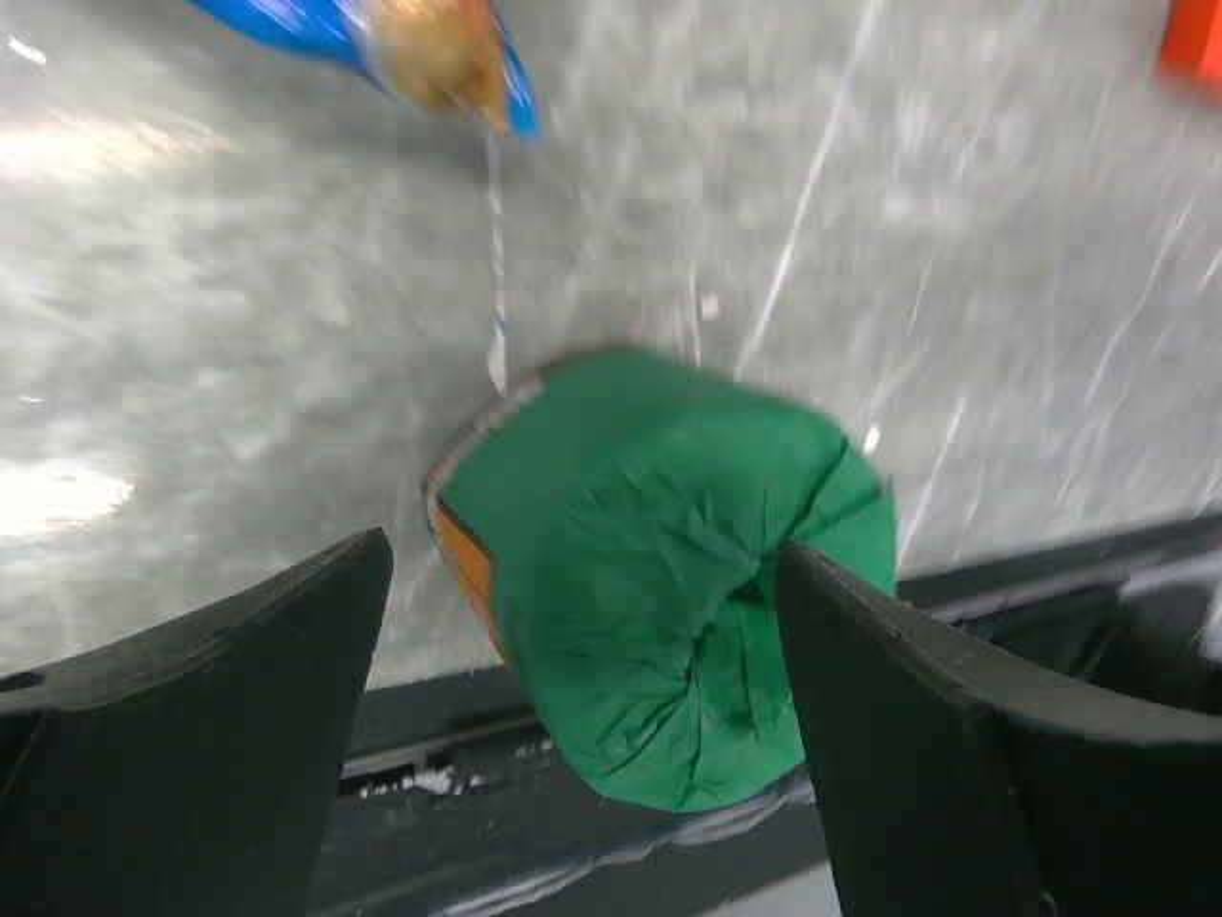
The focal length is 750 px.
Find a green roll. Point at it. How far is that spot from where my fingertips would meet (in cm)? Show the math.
Where the fingertips would meet: pixel (578, 552), depth ~ 14.9 cm
Green roll: pixel (613, 514), depth ~ 17.0 cm
Forward = object depth - fingertip depth = 17.0 - 14.9 = 2.1 cm
Right of the fingertips ~ 0.7 cm
Down from the fingertips ~ -0.6 cm
Total distance = sqrt(forward**2 + right**2 + down**2) = sqrt(2.1**2 + 0.7**2 + (-0.6)**2) = 2.3 cm
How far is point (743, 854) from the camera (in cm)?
36.2
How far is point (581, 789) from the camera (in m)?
0.318
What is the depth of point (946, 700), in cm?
7.4
